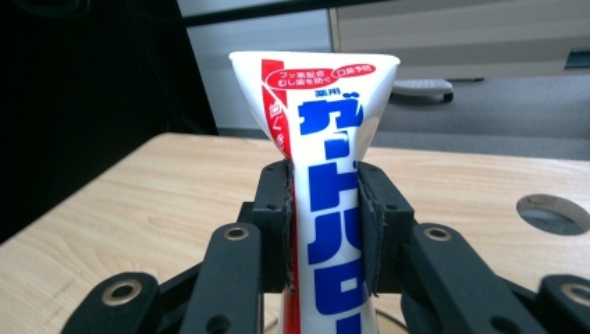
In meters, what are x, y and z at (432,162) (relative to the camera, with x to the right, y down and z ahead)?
(0.157, -0.005, 0.343)

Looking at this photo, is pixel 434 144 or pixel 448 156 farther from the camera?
pixel 434 144

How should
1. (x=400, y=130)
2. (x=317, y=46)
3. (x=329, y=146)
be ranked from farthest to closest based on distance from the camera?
(x=400, y=130) > (x=317, y=46) > (x=329, y=146)

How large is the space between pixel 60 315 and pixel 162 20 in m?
1.205

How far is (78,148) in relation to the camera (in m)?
1.129

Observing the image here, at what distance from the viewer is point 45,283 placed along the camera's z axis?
0.297 meters

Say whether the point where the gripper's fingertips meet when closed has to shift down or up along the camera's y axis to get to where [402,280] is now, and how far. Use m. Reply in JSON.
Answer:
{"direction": "down", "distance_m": 0.022}

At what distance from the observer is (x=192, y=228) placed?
32.2 centimetres

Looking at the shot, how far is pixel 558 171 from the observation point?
0.973 feet

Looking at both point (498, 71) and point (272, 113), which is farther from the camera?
point (498, 71)

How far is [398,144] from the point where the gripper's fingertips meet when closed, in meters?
1.335

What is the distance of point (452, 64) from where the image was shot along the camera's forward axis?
3.616 ft

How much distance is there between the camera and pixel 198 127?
147.2 cm

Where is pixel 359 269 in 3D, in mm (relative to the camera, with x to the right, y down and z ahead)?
(18, 28, 84)

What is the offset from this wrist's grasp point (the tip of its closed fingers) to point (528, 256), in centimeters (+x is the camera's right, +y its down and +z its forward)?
(17.0, 6.2, 11.7)

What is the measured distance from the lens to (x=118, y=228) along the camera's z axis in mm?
343

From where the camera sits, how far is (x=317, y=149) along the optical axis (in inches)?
3.60

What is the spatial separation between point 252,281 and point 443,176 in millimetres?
314

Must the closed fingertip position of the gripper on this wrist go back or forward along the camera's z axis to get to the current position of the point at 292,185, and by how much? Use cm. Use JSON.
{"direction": "back", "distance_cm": 2.2}

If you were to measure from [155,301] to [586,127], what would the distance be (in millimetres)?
1684

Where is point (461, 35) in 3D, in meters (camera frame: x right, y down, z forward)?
(0.577, -0.454, 1.039)

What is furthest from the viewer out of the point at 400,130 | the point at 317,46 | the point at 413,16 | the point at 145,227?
the point at 400,130

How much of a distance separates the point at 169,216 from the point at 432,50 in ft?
3.610

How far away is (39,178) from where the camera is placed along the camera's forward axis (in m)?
1.028

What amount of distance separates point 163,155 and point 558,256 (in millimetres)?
481

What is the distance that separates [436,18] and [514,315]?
1211 millimetres

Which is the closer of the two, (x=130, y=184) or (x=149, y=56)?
(x=130, y=184)
